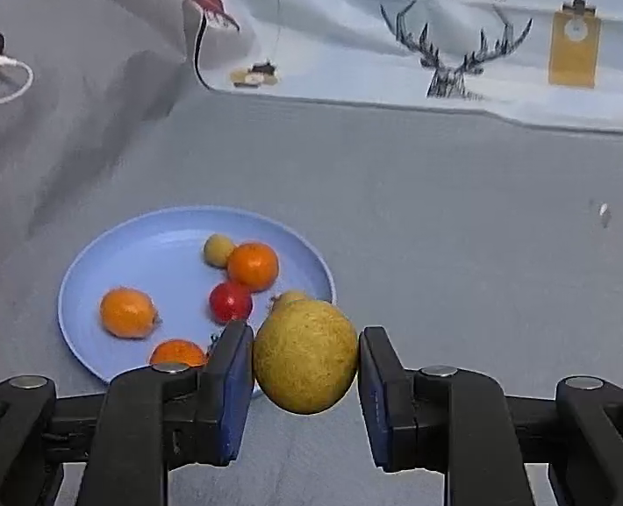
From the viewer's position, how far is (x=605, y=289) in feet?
1.660

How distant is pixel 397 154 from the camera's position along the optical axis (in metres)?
0.655

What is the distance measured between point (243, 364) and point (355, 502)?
0.923ft

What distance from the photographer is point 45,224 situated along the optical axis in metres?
0.504

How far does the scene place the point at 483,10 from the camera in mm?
745

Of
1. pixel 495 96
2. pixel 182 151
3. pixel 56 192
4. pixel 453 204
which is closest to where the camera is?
pixel 56 192

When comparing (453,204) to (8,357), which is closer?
(8,357)

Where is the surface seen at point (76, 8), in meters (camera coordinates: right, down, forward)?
(-0.223, -0.227, 0.561)

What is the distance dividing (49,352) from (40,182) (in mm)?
147

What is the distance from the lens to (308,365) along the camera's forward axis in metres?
0.132

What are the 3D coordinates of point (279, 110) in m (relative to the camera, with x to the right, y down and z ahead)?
(-0.036, -0.159, 0.719)

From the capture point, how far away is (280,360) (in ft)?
0.437

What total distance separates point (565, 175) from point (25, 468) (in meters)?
0.633

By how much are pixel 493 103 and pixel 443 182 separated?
17.4 centimetres

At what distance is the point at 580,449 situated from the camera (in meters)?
0.081

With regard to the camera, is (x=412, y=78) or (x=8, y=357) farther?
(x=412, y=78)

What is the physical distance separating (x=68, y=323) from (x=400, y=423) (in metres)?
0.388

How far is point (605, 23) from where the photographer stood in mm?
708

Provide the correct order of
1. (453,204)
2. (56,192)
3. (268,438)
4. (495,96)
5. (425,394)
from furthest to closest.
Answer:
1. (495,96)
2. (453,204)
3. (56,192)
4. (268,438)
5. (425,394)

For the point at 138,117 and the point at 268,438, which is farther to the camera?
the point at 138,117

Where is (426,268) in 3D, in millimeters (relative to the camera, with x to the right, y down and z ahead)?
(94, 13, 531)

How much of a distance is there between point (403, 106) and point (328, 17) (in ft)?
0.549

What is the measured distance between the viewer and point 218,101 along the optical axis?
0.724m
